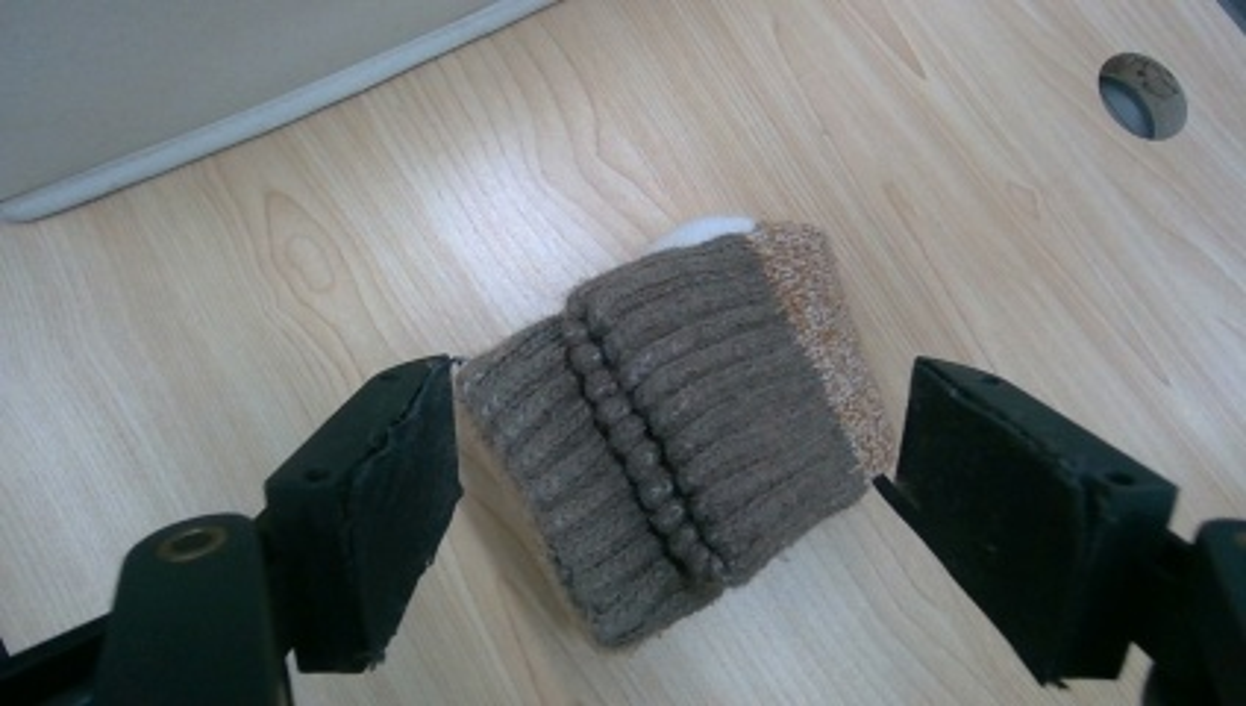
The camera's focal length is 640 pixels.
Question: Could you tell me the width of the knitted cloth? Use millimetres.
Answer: Around 79 millimeters.

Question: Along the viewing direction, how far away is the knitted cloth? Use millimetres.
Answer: Around 154 millimeters.

